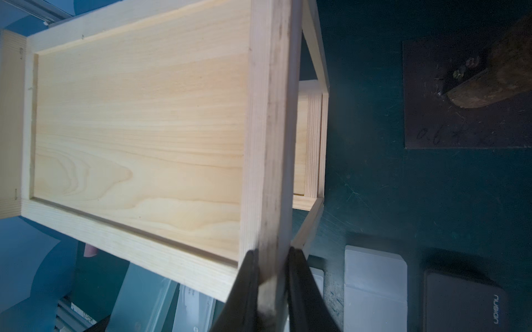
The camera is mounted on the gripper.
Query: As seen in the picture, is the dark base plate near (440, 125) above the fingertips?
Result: Yes.
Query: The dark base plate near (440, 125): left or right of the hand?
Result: That's right.
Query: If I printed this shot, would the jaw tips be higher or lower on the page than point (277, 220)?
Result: In the shot, the jaw tips appear lower than point (277, 220).
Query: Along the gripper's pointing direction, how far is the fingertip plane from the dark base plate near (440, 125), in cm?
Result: That'd be 17.4 cm.
